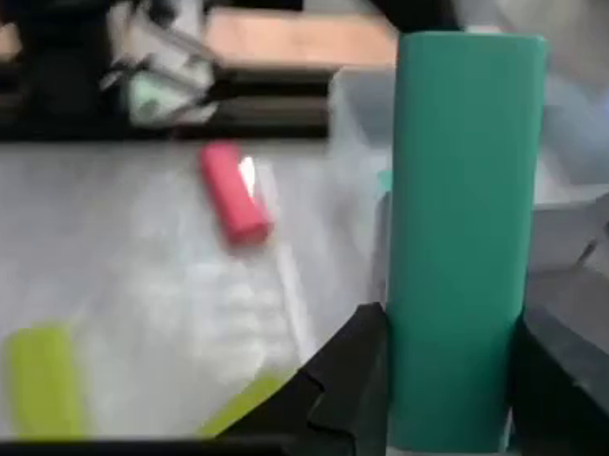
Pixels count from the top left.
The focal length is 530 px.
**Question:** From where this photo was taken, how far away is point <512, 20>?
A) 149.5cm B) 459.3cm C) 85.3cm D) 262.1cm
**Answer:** D)

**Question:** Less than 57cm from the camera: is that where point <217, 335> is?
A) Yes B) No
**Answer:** A)

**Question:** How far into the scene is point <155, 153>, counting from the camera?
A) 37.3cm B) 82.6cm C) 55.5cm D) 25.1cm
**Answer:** A)

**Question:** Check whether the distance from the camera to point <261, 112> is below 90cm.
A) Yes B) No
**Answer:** A)

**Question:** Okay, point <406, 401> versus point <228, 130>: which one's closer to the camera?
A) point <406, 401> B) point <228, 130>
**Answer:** A)

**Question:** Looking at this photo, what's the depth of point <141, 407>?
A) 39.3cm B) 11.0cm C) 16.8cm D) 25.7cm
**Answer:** D)

